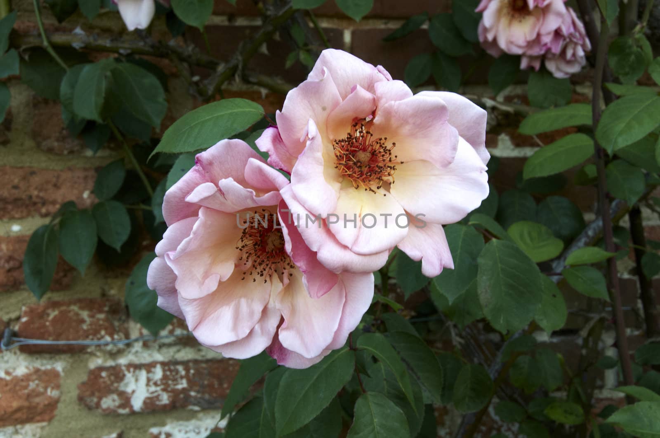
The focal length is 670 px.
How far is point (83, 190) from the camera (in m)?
0.773
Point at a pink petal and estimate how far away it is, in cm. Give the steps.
Position in the image: (327, 241)
Endpoints: (281, 192), (372, 271)
Apparent size = sqrt((372 - 281)**2 + (271 - 192)**2) = 121 px
Physical size ~ 6.2 cm
Distance = focal length * physical size / apparent size = 670 * 6.2 / 121 = 34.3 cm
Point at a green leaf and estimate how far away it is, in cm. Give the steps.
Position in the image: (210, 125)
Endpoints: (152, 153), (260, 105)
Apparent size = sqrt((260 - 152)**2 + (153 - 105)**2) = 118 px
Physical size ~ 7.1 cm
Distance = focal length * physical size / apparent size = 670 * 7.1 / 118 = 40.3 cm
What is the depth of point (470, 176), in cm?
37.9
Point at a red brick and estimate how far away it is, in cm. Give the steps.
Position in the image: (157, 386)
Endpoints: (78, 393), (235, 376)
Apparent size = sqrt((235 - 78)**2 + (393 - 376)**2) = 158 px
Physical size ~ 18.5 cm
Distance = focal length * physical size / apparent size = 670 * 18.5 / 158 = 78.4 cm
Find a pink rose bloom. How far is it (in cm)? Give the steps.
Position in the image: (378, 164)
Endpoints: (286, 101), (458, 219)
Apparent size = sqrt((458 - 286)**2 + (219 - 101)**2) = 209 px
Physical size ~ 11.8 cm
Distance = focal length * physical size / apparent size = 670 * 11.8 / 209 = 37.8 cm
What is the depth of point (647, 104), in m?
0.518
